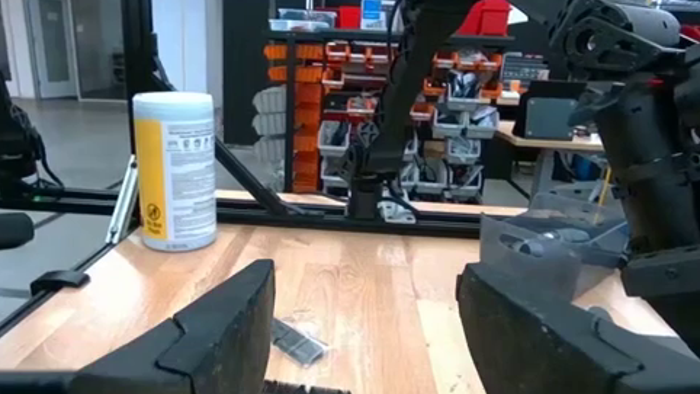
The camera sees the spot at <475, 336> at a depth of 0.096m.
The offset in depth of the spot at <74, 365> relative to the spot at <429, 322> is -0.120m.
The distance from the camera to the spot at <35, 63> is 5.055m.
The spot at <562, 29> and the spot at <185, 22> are 5.345m apart.
